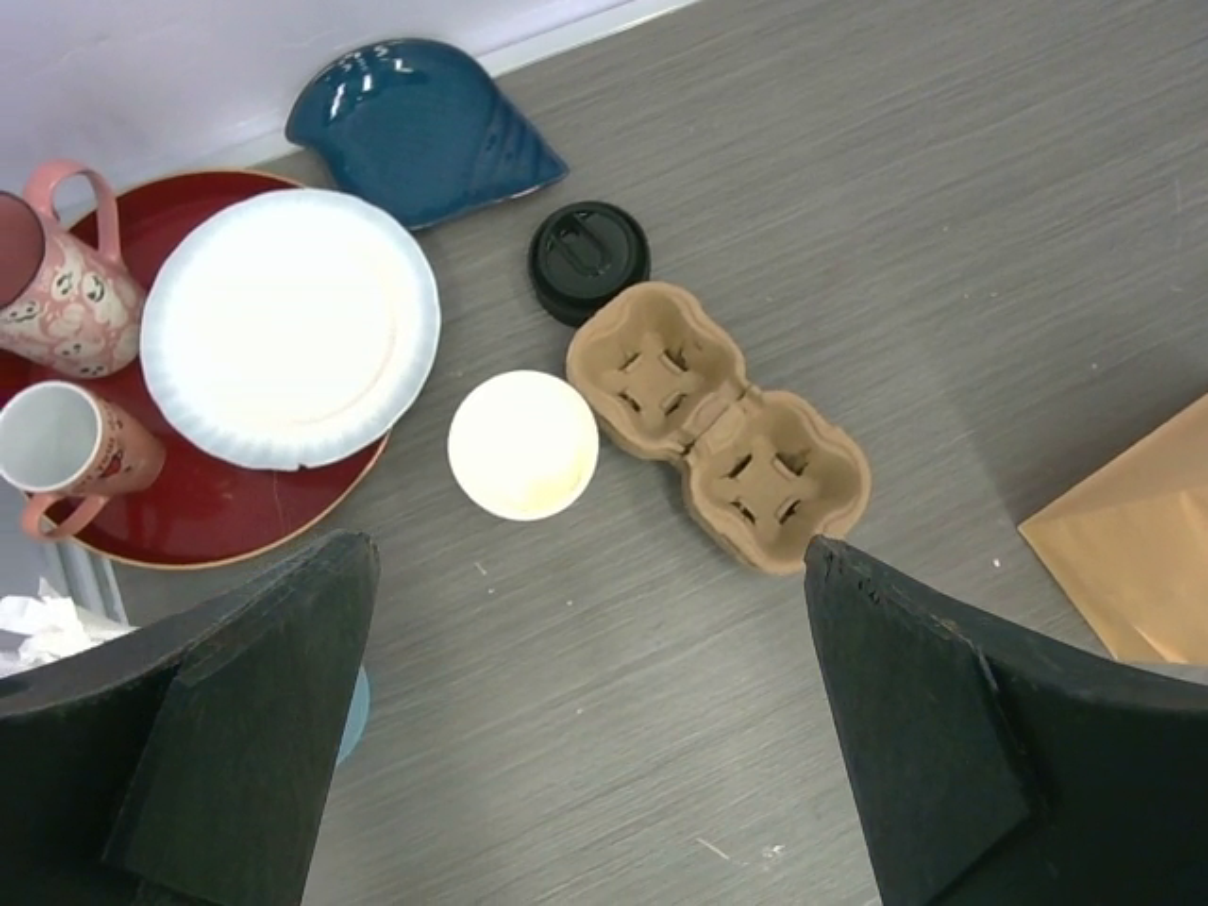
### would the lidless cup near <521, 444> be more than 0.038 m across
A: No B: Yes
B

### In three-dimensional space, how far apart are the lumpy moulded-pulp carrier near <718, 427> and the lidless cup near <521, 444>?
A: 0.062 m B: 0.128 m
B

